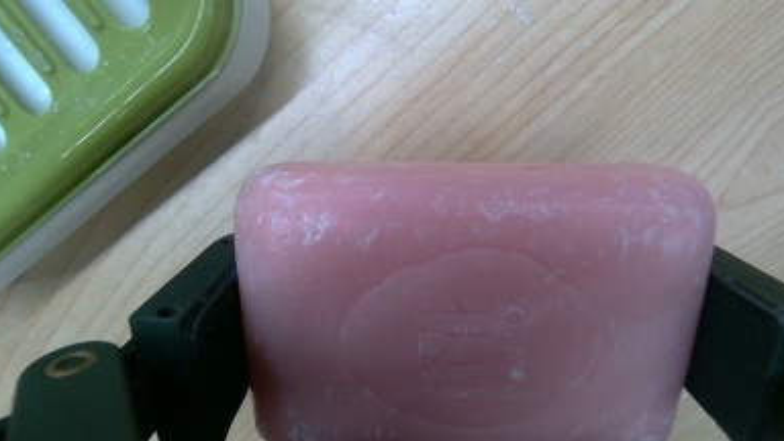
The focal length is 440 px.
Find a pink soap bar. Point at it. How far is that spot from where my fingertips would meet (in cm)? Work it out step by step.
Where the fingertips would meet: pixel (450, 253), depth ≈ 11.2 cm
Pink soap bar: pixel (472, 292), depth ≈ 6.3 cm
Forward = object depth - fingertip depth = 6.3 - 11.2 = -4.9 cm
Right of the fingertips ≈ -0.1 cm
Down from the fingertips ≈ 0.5 cm
Straight-line distance = √(forward² + right² + down²) = √((-4.9)² + (-0.1)² + 0.5²) = 4.9 cm
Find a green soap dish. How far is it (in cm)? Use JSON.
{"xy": [148, 60], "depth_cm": 8.5}
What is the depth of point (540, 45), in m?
0.118
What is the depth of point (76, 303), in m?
0.136
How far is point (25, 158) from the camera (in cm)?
11.5
